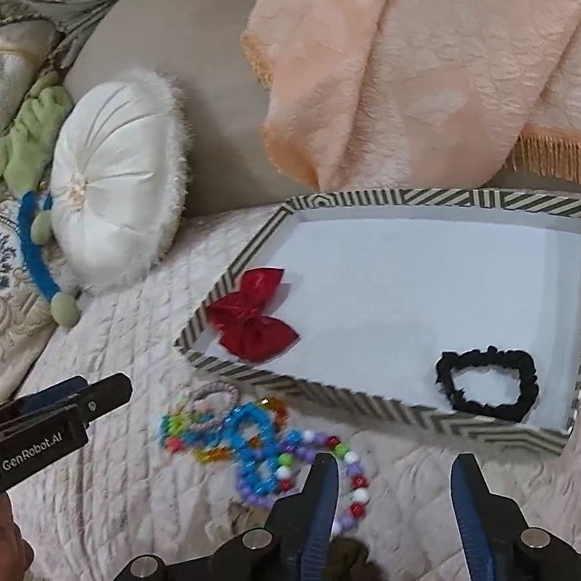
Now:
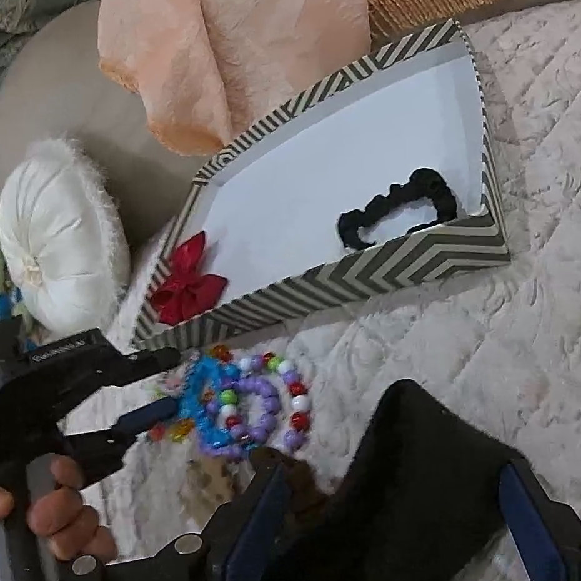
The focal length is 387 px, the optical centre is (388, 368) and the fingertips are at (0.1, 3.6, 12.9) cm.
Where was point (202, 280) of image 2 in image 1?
[271, 323]
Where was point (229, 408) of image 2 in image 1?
[285, 470]
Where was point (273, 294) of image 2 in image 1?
[358, 398]
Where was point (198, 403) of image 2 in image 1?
[243, 443]
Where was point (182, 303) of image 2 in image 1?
[245, 336]
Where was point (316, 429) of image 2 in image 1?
[370, 521]
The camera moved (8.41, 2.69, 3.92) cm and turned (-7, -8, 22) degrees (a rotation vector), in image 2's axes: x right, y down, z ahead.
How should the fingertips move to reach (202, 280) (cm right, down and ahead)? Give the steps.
In image 1: (271, 323)
Lens distortion: too large to triangulate
Depth ≈ 28.7 cm
Right of the camera ≈ -15.3 cm
Down from the camera ≈ -7.2 cm
From the fingertips = (right, down, depth) − fingertips = (-15.3, -7.2, 28.7) − (0.1, 3.6, 12.9) = (-15.4, -10.8, 15.8) cm
Between the fingers? no
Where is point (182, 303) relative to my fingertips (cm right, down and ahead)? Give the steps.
In image 1: (245, 336)
Lens distortion: too large to triangulate
Depth ≈ 29.0 cm
Right of the camera ≈ -17.4 cm
Down from the camera ≈ -5.5 cm
From the fingertips = (right, down, depth) − fingertips = (-17.4, -5.5, 29.0) − (0.1, 3.6, 12.9) = (-17.5, -9.1, 16.1) cm
Between the fingers? no
